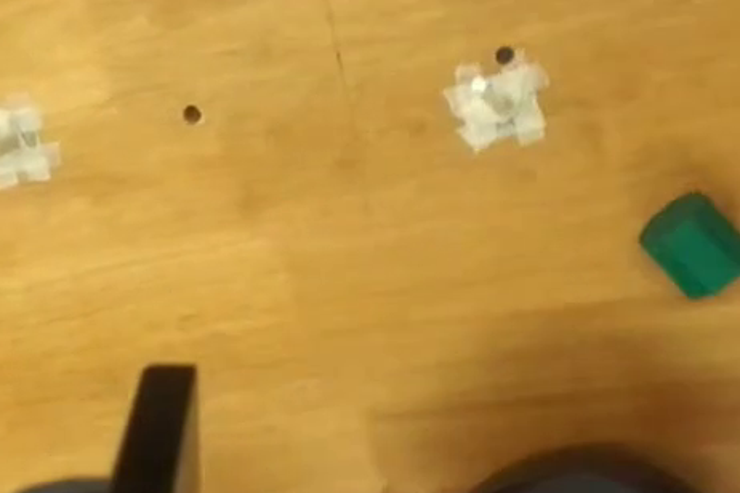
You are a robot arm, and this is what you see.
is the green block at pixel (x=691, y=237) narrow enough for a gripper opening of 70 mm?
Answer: yes
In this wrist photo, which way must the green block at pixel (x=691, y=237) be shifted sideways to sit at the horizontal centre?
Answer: left
